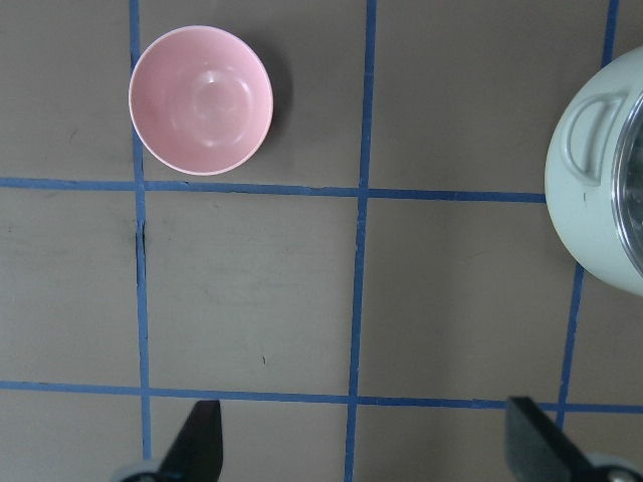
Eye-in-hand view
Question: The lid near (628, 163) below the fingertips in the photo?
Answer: No.

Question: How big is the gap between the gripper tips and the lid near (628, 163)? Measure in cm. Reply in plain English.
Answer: 32.6 cm in a straight line.

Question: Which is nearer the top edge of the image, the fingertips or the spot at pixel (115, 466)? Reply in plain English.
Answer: The fingertips are nearer the top of the image than the spot at pixel (115, 466).

